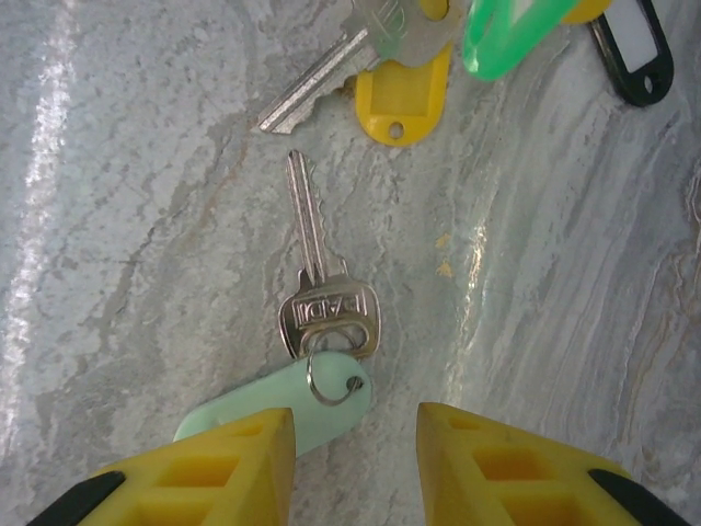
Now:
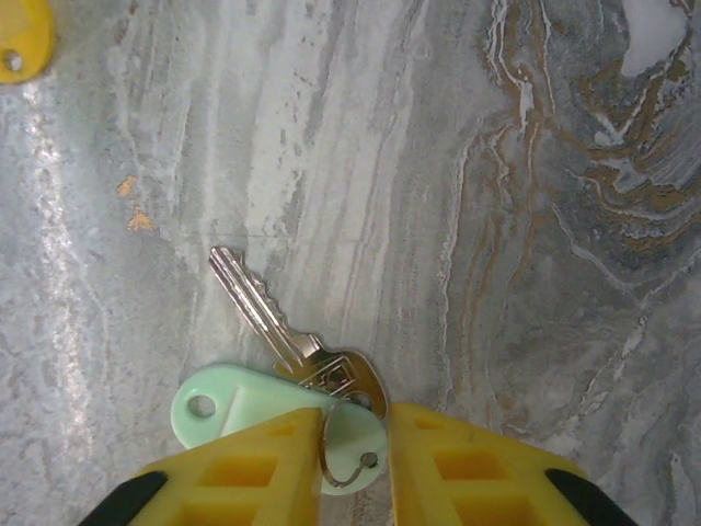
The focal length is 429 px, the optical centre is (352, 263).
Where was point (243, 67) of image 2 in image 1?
[537, 170]
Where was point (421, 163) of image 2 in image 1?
[631, 266]
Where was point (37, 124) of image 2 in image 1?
[393, 179]
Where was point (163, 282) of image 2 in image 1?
[449, 319]
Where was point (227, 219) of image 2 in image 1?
[502, 280]
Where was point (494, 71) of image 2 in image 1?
[687, 210]
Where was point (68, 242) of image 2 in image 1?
[391, 275]
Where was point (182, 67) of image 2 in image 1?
[498, 160]
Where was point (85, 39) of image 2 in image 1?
[441, 125]
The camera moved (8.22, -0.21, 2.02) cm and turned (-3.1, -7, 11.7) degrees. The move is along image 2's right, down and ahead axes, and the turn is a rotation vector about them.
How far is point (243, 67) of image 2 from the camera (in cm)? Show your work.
Same point in image 1: (537, 170)
Lens distortion: small
Corrected for the turn = (537, 170) rotated by (3.1, 7, -11.7) degrees = (579, 95)
Disparity in x = 579 - 243 = 336 px
Pixels from centre = 579 - 352 = 227 px
Depth = (focal length × move right - pixels from centre × move ahead) / disparity = (429 × 8.22 - 227 × 2.02) / 336 = (3526.38 - 458.54) / 336 = 3067.84 / 336 = 9.1 cm
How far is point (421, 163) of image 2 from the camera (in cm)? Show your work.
Same point in image 1: (631, 266)
Lens distortion: small
Corrected for the turn = (631, 266) rotated by (3.1, 7, -11.7) degrees = (705, 174)
Disparity in x = 705 - 421 = 284 px
Pixels from centre = 705 - 352 = 353 px
Depth = (focal length × move right - pixels from centre × move ahead) / disparity = (429 × 8.22 - 353 × 2.02) / 284 = (3526.38 - 713.06) / 284 = 2813.32 / 284 = 9.9 cm
